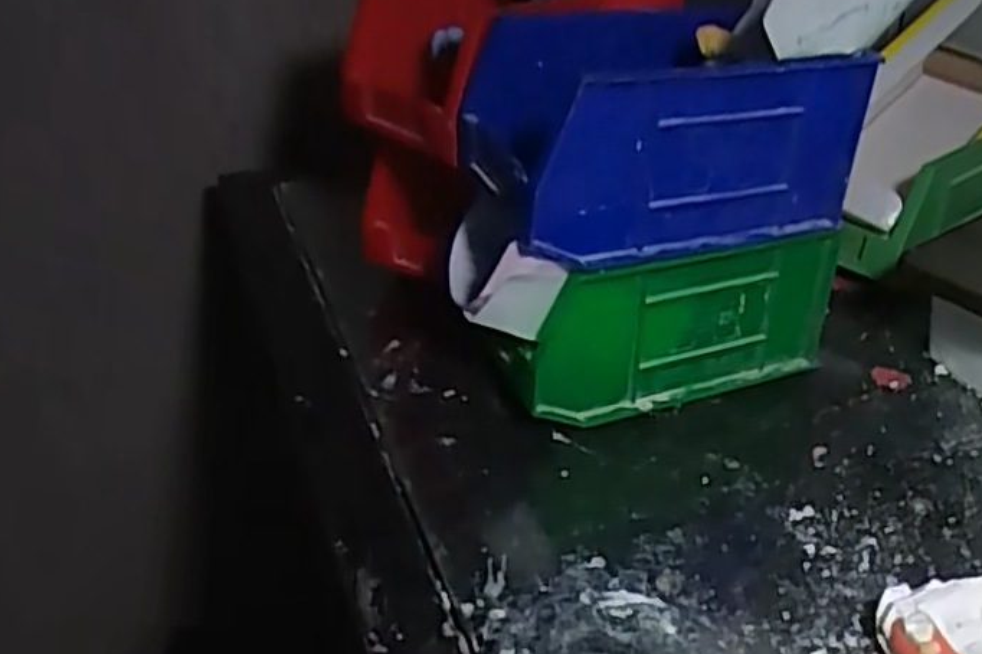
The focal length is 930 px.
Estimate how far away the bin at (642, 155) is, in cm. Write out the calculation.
Edges: (457, 141), (864, 125)
Actual span: about 19.2 cm
Apparent span = sqrt((864 - 457)^2 + (141 - 125)^2) = 407 px
Depth = focal length * actual span / apparent span = 930 * 19.2 / 407 = 43.9 cm
